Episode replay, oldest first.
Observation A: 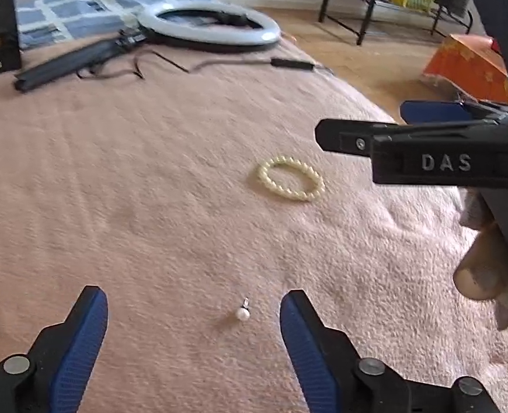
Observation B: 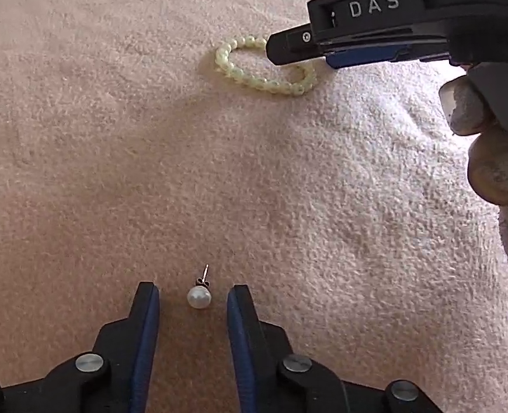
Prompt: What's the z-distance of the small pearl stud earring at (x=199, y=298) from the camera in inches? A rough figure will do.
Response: 5 inches

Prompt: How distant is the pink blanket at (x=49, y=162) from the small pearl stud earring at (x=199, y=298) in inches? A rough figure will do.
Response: 4 inches

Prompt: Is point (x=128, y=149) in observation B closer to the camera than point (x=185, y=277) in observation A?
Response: yes

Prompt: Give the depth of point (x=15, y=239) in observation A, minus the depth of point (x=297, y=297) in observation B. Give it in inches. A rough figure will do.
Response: 4 inches

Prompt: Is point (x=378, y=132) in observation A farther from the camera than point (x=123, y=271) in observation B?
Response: yes

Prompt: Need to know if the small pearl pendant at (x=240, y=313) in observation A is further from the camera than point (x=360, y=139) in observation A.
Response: yes

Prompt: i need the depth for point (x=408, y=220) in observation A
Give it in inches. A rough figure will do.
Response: 14 inches

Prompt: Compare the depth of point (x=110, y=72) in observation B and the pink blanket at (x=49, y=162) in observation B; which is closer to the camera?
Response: the pink blanket at (x=49, y=162) in observation B

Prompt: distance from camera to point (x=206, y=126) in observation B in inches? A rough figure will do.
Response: 7 inches

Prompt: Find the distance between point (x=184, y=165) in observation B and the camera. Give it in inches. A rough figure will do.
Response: 6 inches

